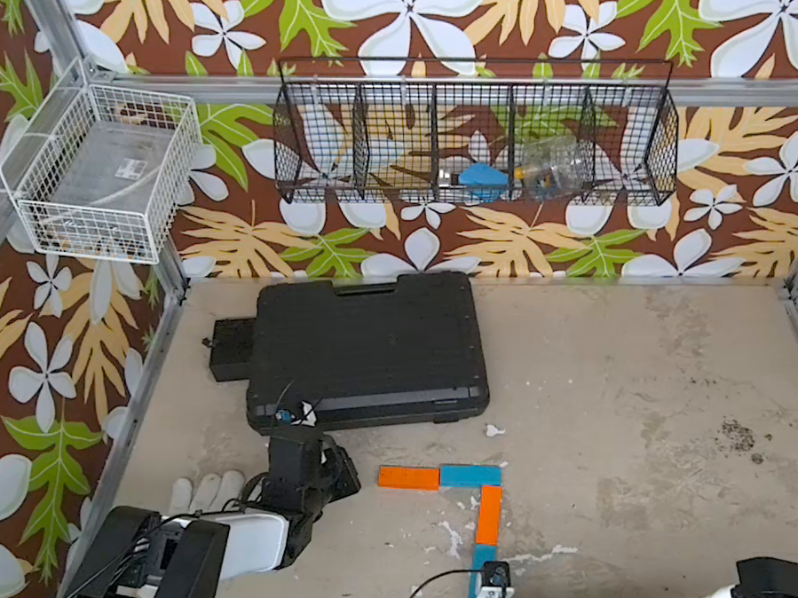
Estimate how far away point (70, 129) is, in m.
0.875
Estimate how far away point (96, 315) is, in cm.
100.6
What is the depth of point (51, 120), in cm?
85.8
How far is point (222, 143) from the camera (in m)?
1.038
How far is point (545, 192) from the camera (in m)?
0.928
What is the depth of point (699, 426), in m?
1.038
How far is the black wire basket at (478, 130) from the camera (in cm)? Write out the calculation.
True size: about 21.4 cm
Edges: (478, 59), (478, 202)
Size in pixels = 202 - 59 = 143 px
Focal length: about 650 px
Depth = focal length * true size / size in pixels = 650 * 21.4 / 143 = 97.3 cm
